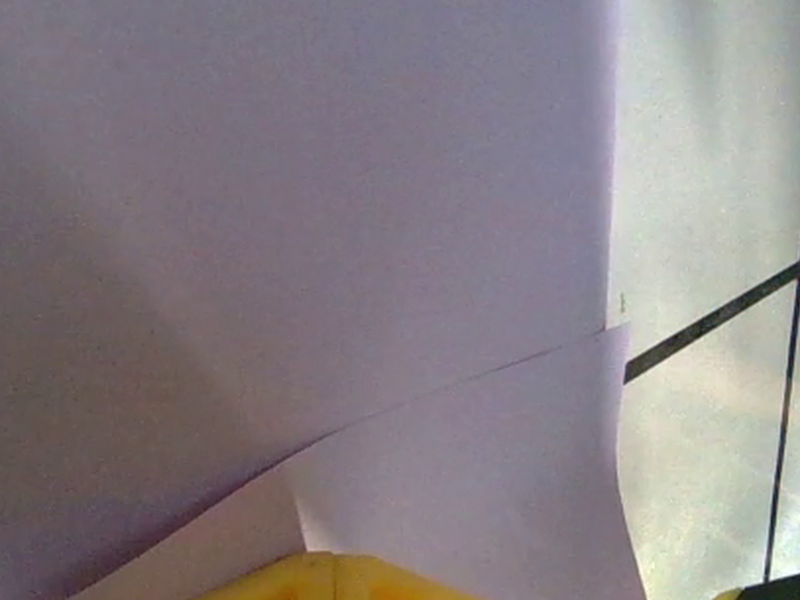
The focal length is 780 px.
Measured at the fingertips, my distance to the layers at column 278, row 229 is 4.5 centimeters.
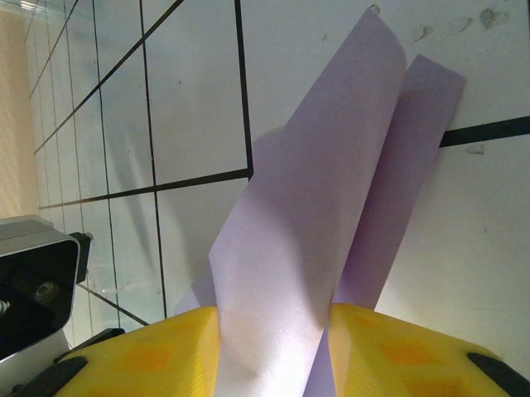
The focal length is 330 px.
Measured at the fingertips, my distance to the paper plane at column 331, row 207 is 3.7 centimeters.
